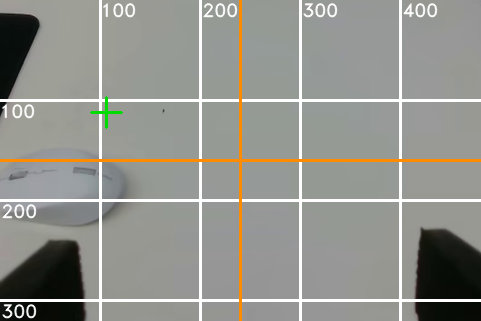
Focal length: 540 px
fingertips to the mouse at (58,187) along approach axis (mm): 240
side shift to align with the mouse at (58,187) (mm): 124 left
